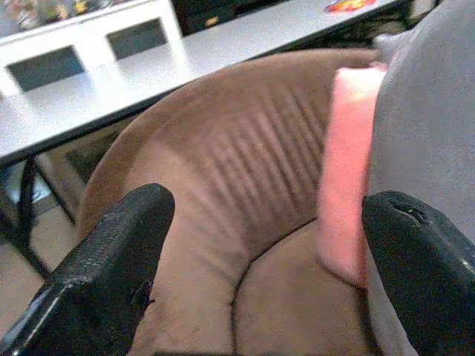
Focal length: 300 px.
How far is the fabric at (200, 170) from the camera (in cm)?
62.0
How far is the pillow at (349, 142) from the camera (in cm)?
50.0
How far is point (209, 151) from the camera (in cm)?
56.5
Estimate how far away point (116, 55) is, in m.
1.166
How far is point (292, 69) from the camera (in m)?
0.649
